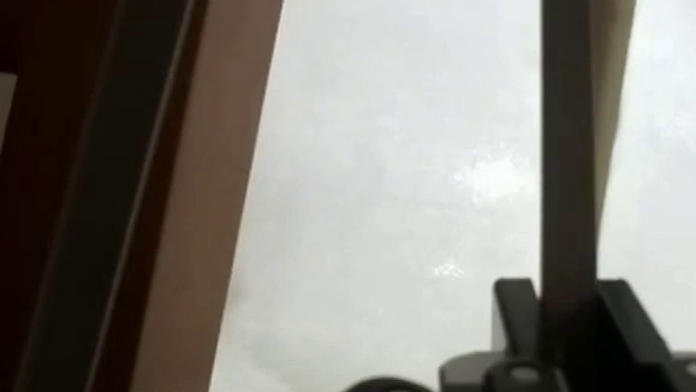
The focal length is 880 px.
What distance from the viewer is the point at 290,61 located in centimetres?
36.5

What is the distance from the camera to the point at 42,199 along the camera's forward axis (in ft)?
0.99

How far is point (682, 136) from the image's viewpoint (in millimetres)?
333

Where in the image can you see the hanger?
(566,91)

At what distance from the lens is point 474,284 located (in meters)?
0.34

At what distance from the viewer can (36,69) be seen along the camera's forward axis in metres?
0.31

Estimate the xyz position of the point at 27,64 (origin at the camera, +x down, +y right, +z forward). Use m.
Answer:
(-0.044, -0.108, 0.308)

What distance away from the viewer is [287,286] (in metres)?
0.35

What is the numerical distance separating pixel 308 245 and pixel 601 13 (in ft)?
0.48

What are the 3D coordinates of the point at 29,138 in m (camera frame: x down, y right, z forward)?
(-0.019, -0.106, 0.306)

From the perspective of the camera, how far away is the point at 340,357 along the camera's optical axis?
0.34 metres

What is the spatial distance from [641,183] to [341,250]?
0.12 m

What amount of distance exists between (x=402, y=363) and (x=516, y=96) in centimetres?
11.4

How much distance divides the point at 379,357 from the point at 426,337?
2.0 centimetres

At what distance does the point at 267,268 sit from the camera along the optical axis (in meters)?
0.35
